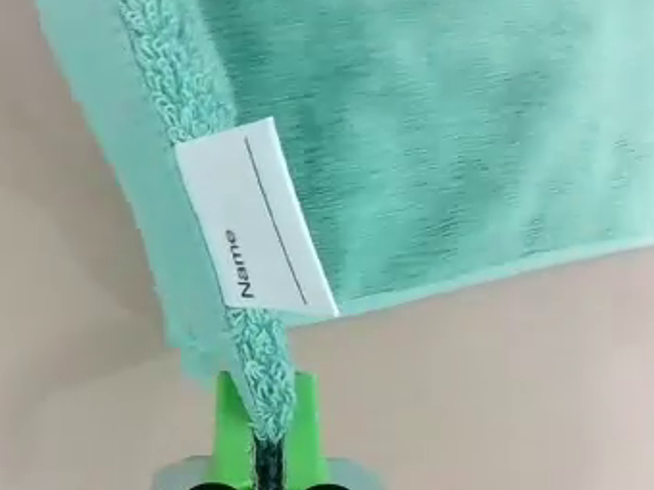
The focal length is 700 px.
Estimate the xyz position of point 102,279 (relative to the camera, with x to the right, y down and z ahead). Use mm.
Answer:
(-71, 11, 215)

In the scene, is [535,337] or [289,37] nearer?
[289,37]

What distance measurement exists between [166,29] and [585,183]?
192mm

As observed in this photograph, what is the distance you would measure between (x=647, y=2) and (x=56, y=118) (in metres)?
0.219

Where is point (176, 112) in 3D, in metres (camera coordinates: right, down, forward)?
(-0.026, -0.024, 0.120)

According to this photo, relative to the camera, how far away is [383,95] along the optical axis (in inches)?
8.71

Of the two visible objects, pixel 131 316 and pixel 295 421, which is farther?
pixel 131 316

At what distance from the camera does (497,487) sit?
0.992 feet

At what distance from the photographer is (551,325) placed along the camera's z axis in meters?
0.278

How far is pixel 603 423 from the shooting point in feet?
1.023

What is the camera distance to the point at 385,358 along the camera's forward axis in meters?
0.258

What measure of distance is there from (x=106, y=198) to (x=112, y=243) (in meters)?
0.015

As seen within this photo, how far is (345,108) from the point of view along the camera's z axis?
219mm

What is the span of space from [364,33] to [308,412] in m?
0.128

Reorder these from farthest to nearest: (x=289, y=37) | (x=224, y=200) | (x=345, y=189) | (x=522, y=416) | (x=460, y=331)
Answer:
(x=522, y=416), (x=460, y=331), (x=345, y=189), (x=289, y=37), (x=224, y=200)

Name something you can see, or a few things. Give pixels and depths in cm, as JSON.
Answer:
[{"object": "white name tag", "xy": [256, 223], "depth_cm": 12.1}]

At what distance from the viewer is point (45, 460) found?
0.755 feet

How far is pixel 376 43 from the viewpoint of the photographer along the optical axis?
215 mm
